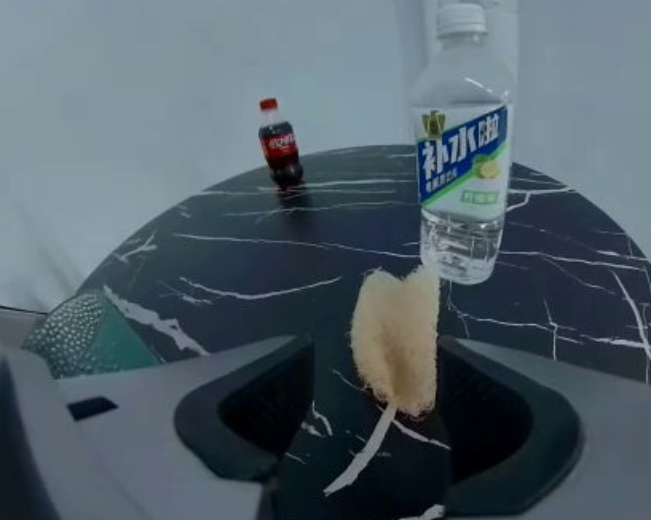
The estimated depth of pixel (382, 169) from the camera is 41.8 cm.
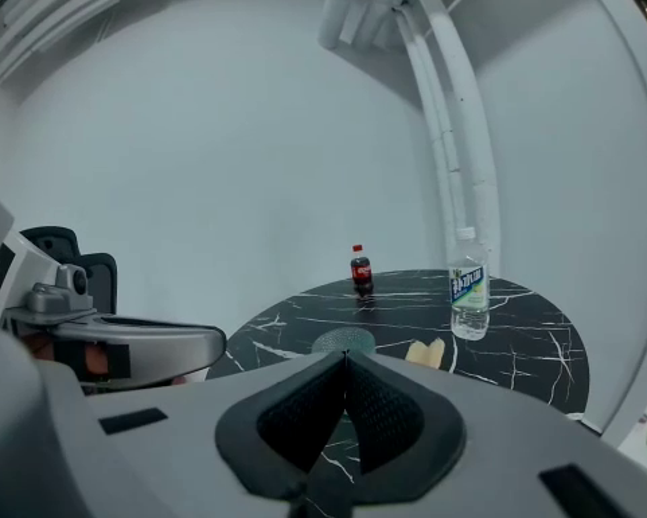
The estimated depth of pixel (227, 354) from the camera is 42.7 cm.
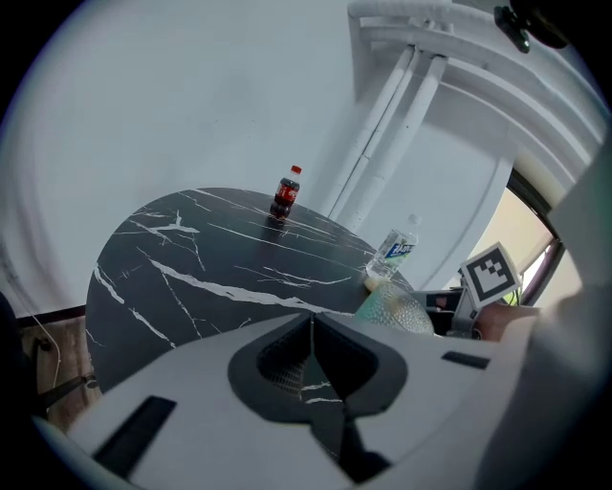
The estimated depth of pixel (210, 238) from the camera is 22.7 cm.
